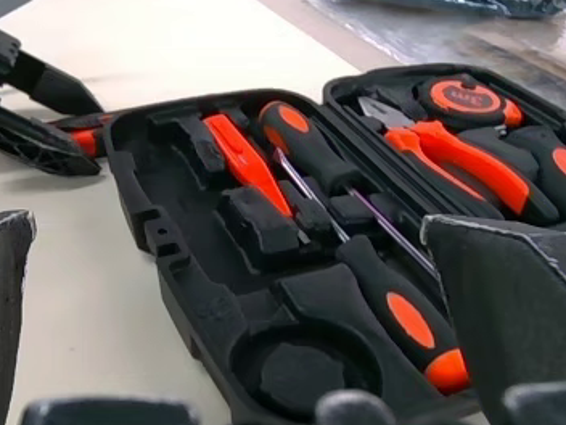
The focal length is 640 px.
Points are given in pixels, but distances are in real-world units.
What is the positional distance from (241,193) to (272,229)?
0.106 ft

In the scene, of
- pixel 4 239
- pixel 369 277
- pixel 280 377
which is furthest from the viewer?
pixel 369 277

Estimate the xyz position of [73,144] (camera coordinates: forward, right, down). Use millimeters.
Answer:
(363, -124, -41)

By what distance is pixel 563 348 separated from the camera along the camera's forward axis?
0.242 ft

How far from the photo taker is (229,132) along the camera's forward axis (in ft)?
1.245

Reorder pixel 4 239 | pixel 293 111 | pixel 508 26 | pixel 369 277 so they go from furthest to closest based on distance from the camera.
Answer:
pixel 508 26
pixel 293 111
pixel 369 277
pixel 4 239

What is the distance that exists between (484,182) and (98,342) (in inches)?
8.99

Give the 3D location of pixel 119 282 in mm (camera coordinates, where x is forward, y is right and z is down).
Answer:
(301, -79, 34)

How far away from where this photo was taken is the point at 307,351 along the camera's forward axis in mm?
258

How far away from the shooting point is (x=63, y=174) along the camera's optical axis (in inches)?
14.28

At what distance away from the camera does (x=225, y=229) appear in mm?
327

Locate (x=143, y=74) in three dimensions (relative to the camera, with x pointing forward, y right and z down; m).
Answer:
(0.486, -0.108, -0.108)

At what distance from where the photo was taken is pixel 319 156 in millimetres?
364

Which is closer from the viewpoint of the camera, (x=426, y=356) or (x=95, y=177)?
(x=426, y=356)

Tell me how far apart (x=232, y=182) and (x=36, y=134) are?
117 millimetres

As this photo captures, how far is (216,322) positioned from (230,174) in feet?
0.399

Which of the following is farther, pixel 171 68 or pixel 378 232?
pixel 171 68

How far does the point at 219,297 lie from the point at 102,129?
144 millimetres

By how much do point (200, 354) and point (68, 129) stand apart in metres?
0.190

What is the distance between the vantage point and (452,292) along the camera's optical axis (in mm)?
99

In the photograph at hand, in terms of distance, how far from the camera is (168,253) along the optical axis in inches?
11.30

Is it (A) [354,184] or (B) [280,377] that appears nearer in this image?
(B) [280,377]

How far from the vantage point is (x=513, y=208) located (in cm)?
35.8
